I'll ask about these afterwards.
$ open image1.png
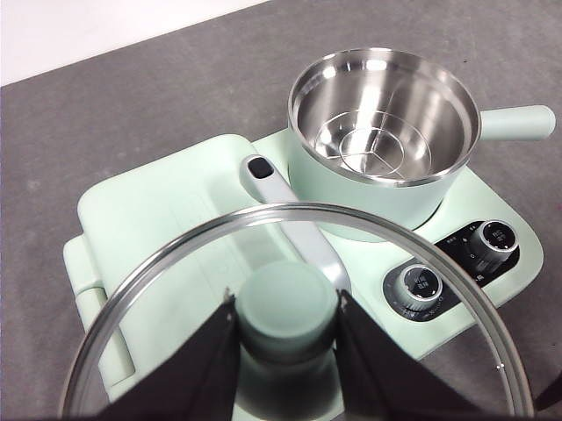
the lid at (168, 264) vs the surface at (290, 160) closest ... lid at (168, 264)
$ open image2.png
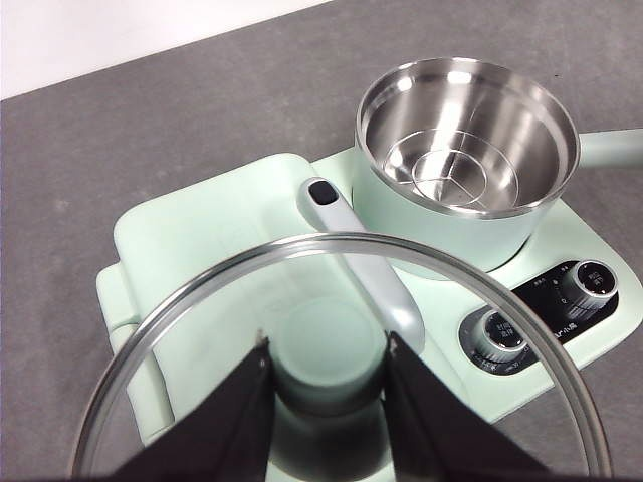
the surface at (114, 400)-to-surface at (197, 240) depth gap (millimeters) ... 184
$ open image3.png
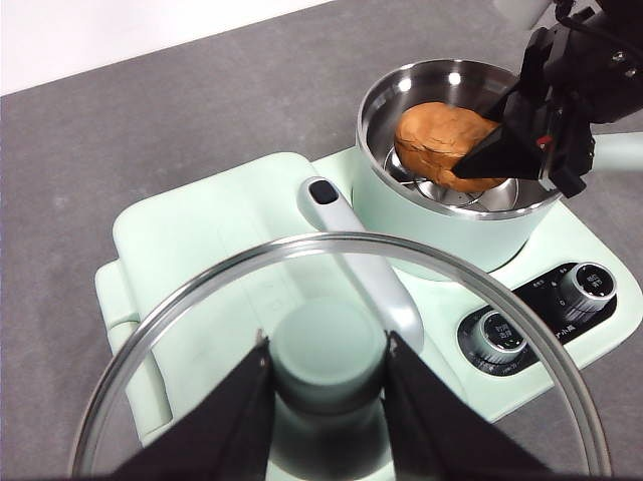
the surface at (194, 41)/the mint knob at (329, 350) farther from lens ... surface at (194, 41)
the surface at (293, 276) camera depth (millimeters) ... 318
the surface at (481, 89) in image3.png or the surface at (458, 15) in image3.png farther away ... surface at (458, 15) in image3.png
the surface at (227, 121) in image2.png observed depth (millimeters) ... 532
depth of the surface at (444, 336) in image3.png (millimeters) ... 329
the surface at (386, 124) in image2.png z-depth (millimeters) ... 359
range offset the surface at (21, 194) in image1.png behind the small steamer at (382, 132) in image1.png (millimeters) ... 62
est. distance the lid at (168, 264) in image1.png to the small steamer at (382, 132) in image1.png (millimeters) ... 280
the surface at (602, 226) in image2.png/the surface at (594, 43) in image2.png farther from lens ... surface at (594, 43) in image2.png
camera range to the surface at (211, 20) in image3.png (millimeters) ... 613
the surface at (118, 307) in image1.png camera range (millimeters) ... 155
